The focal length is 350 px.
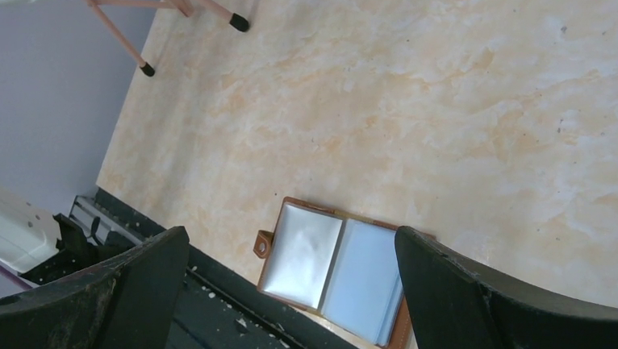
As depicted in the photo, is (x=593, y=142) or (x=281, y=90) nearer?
(x=593, y=142)

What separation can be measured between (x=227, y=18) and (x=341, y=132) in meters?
0.272

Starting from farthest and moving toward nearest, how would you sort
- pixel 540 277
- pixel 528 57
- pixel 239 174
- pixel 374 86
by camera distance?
pixel 239 174 > pixel 374 86 > pixel 528 57 > pixel 540 277

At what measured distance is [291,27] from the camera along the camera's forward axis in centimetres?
46.7

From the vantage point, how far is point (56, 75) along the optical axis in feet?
2.164

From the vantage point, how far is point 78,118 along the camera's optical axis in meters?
0.704

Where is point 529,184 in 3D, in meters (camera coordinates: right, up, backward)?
(0.166, -0.008, -0.265)

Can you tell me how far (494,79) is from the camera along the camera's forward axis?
299mm

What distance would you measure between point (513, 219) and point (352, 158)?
0.510 feet

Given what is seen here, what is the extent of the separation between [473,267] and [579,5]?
0.952 feet

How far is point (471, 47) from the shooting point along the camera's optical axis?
318 millimetres

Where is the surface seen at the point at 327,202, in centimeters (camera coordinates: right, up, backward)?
(1.9, -3.0, -36.5)

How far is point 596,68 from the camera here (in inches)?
10.23

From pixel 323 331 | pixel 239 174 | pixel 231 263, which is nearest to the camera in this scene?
pixel 323 331

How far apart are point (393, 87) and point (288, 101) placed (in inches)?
5.39

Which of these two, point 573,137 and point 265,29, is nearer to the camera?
point 573,137

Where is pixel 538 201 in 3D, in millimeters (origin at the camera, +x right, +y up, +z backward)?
(169, -20, -259)

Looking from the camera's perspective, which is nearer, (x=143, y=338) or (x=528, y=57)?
(x=143, y=338)

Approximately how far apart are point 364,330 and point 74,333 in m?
0.267

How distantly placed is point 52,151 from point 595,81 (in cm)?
84.1

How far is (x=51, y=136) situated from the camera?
677 mm

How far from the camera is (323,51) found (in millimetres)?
422

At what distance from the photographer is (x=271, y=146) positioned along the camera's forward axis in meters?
0.434
